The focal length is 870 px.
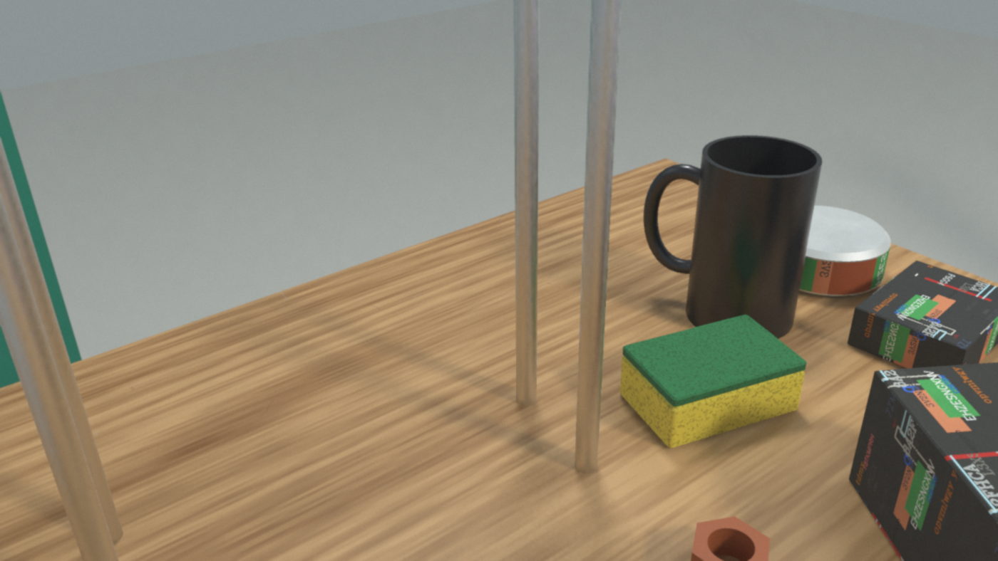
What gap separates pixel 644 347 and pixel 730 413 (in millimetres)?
59

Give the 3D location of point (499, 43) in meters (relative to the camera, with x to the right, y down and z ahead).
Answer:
(0.002, -1.279, 4.711)

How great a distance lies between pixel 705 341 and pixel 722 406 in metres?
0.045

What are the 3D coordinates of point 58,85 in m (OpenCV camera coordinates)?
(-2.097, -0.927, 4.151)

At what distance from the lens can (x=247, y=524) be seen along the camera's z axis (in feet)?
1.392

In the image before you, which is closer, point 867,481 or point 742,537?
point 742,537

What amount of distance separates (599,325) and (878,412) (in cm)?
13.7

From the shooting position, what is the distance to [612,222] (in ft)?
2.338

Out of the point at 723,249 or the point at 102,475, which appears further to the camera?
the point at 723,249

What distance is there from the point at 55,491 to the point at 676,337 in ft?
1.119

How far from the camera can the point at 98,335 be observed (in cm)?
222.1

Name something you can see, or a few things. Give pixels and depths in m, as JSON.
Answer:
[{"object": "box", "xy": [927, 319], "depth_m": 0.524}, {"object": "can", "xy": [843, 254], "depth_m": 0.585}]

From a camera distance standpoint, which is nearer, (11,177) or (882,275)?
(11,177)

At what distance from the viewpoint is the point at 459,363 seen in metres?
0.541

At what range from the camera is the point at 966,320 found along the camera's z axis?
0.523 m

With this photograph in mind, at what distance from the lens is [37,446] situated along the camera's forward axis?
0.478 metres

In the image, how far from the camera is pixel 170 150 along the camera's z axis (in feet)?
11.058

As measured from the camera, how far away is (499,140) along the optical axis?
3.411m
